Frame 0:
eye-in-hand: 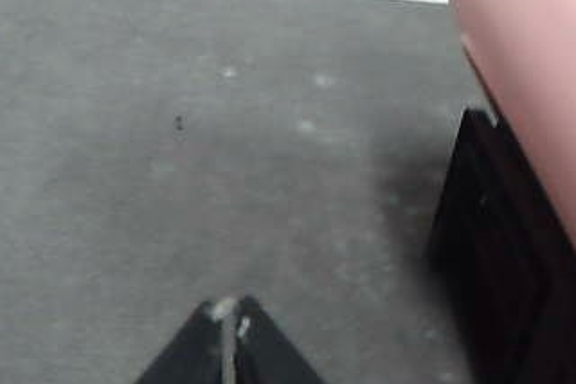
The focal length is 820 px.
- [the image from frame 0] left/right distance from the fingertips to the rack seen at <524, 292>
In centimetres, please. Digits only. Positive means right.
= 9.8
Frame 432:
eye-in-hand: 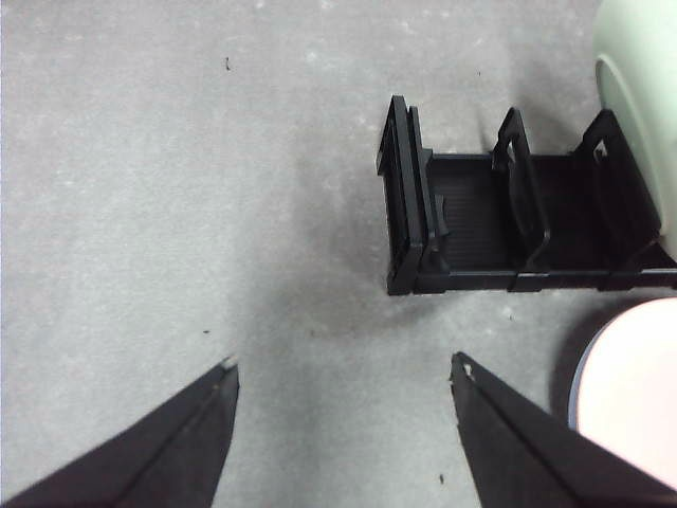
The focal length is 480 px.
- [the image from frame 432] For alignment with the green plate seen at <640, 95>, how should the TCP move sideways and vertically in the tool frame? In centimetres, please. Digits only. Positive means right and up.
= [16.3, 6.0]
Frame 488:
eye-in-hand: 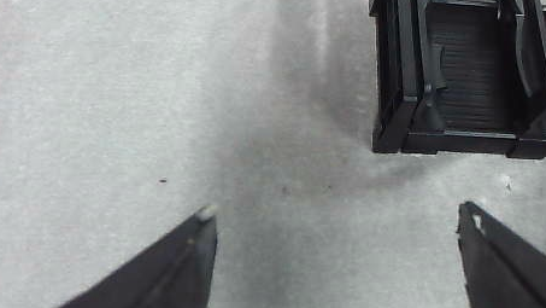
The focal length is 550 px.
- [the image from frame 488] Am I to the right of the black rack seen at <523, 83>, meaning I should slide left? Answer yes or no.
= no
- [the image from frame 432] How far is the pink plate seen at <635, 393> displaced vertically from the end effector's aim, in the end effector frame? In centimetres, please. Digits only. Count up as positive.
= -13.5
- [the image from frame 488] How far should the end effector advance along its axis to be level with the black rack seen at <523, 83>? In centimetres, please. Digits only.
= 22.6
